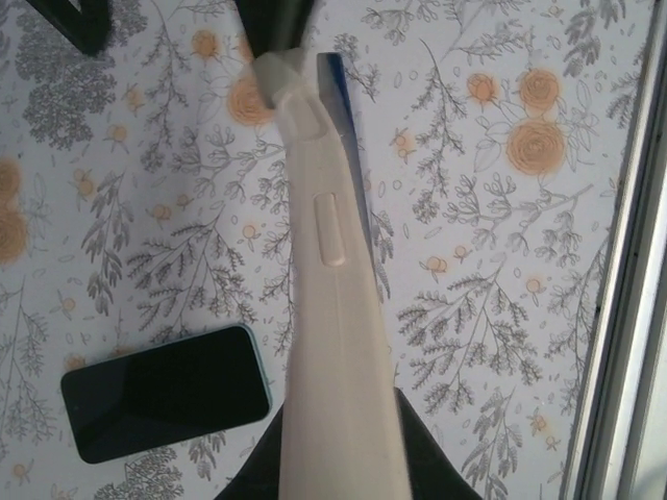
the table at (521, 313) z distance from camera (metres): 0.310
closer: the loose phone at (166, 392) or the case at (338, 313): case
the spot at (139, 216) depth from viewpoint (metres): 0.334
sensor-to-spot at (658, 365) distance (metres): 0.300
the spot at (446, 58) depth estimate (metres): 0.317
est. distance the table at (521, 313) to the spot at (538, 254) (metres): 0.042
camera range to the spot at (211, 455) (metres): 0.328
